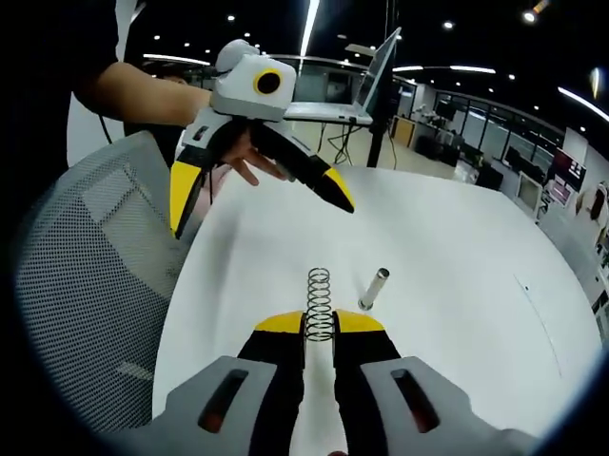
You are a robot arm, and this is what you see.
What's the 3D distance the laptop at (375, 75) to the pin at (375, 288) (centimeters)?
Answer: 44.0 cm
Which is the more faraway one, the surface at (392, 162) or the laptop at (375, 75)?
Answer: the surface at (392, 162)
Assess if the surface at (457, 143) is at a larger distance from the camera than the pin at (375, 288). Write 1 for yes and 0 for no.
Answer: 1
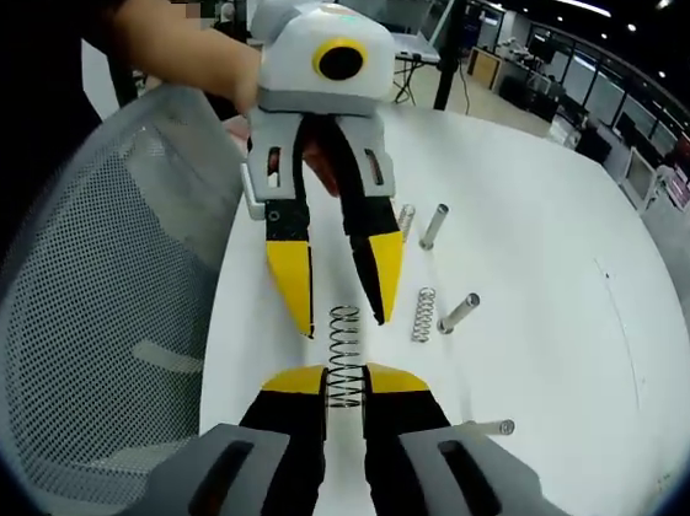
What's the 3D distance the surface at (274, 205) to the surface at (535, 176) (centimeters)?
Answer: 54.4 cm
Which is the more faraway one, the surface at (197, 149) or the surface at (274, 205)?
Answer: the surface at (197, 149)
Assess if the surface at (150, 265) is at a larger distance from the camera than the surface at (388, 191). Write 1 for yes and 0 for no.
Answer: 1
